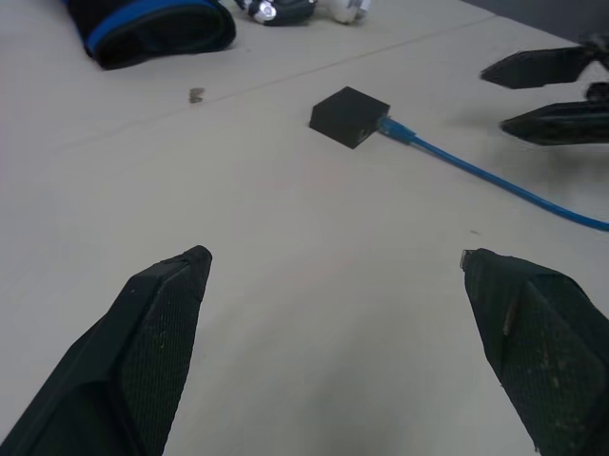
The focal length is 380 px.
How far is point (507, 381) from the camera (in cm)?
7.8
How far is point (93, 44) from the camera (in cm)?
30.0
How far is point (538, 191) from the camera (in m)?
0.282
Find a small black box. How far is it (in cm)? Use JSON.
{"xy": [347, 116], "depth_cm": 28.7}
